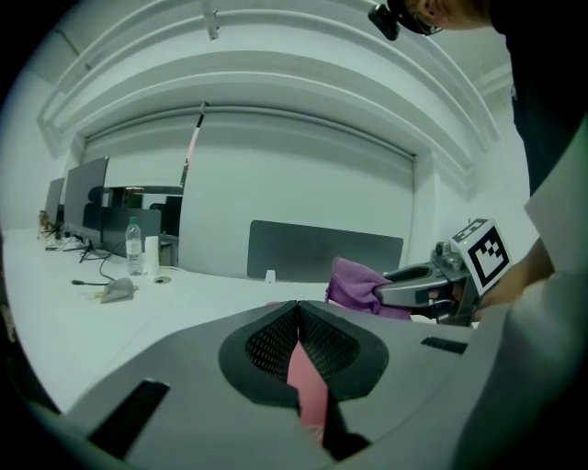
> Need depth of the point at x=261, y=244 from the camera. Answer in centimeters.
Maybe 52.7 cm.
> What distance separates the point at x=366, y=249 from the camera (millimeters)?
About 615 mm from the camera.
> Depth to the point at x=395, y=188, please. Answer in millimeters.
The point at x=395, y=188 sits about 939 mm away.
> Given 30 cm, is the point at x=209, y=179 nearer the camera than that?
Nope.
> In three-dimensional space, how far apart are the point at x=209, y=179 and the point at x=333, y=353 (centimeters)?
I get 93.2 cm.
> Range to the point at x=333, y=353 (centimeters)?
I'd estimate 6.5 cm.
